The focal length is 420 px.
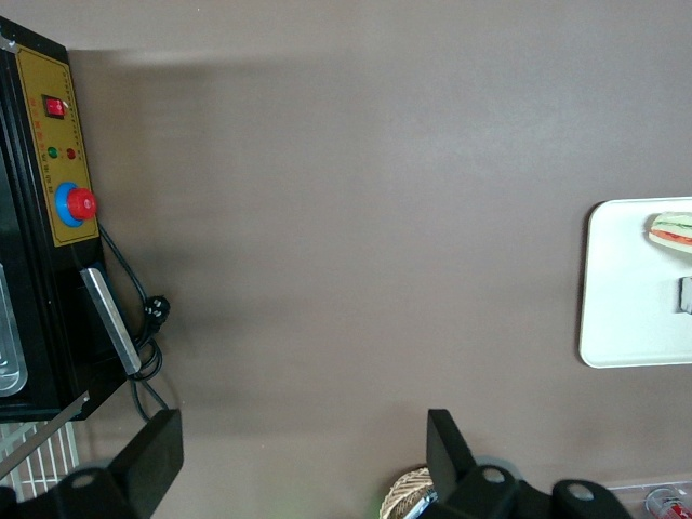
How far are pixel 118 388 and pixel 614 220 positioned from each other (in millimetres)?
762

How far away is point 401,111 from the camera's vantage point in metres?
0.56

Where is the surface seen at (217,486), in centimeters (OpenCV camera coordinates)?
(-21.3, 35.8, 67.6)

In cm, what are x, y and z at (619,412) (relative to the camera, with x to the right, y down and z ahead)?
(42.9, 23.4, 66.1)

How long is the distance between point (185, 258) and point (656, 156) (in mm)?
673

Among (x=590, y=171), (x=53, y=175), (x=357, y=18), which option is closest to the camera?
(x=53, y=175)

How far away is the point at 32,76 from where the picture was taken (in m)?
0.45

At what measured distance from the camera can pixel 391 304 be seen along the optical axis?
61.8cm

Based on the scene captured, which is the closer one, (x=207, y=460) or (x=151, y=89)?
(x=151, y=89)

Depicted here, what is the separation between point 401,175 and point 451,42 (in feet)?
0.59

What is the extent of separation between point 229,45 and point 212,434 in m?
0.57

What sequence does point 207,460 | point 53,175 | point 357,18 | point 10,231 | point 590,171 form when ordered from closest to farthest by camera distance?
point 10,231, point 53,175, point 357,18, point 590,171, point 207,460

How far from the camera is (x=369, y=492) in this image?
68.3 centimetres

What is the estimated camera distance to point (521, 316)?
62.4 centimetres

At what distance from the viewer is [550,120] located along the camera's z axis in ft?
1.85

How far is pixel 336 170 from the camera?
57.5 centimetres

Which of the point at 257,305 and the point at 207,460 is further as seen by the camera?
the point at 207,460

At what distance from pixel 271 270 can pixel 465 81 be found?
1.209ft

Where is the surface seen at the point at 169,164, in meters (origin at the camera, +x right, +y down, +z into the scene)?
(-0.245, -0.136, 0.568)

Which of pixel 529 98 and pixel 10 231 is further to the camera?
pixel 529 98

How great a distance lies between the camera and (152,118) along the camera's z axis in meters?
0.56

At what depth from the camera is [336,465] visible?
673mm

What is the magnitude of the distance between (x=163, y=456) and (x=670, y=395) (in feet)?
2.60
